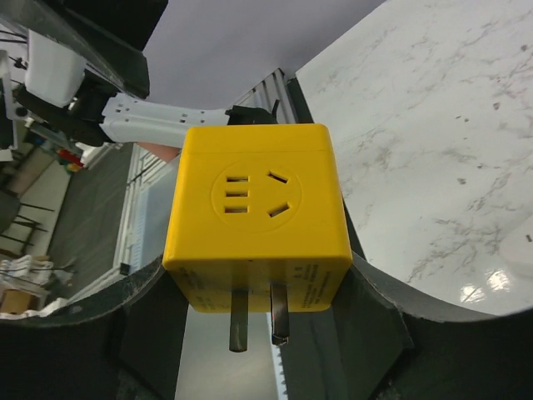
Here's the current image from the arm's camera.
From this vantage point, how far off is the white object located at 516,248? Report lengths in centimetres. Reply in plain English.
The camera is 28.7 centimeters from the white object located at 516,248.
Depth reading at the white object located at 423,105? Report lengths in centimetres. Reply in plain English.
45.4 centimeters or so.
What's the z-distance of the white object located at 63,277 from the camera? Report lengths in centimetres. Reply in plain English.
The depth is 330.0 centimeters.
